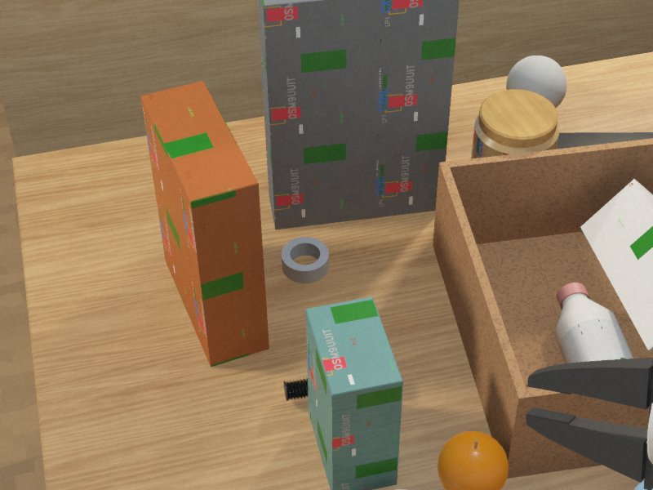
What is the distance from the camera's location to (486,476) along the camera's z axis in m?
1.034

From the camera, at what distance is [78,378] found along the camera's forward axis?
1173mm

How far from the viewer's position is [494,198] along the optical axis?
1247mm

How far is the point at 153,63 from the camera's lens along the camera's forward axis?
1.561 meters

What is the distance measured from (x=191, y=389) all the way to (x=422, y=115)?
36.3 cm

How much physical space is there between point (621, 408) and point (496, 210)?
0.295 metres

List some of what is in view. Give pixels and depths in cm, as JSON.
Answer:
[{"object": "ball", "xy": [539, 77], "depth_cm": 139.6}, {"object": "box", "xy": [208, 220], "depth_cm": 104.4}]

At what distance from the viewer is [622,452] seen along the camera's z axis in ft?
2.902

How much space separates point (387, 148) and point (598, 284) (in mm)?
262

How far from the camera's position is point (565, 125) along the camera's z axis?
143.5cm

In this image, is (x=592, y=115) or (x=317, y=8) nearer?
(x=317, y=8)

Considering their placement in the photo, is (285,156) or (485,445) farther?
(285,156)

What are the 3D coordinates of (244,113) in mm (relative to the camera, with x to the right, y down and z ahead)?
(-113, -182, 1656)

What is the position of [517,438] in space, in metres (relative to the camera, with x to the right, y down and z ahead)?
(0.167, 0.168, 1.045)

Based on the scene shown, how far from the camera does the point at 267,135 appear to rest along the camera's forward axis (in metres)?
1.259

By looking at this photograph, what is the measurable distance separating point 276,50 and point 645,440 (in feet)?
1.666

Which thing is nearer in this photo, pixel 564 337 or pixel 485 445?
pixel 485 445

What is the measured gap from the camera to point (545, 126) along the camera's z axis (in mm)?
1228
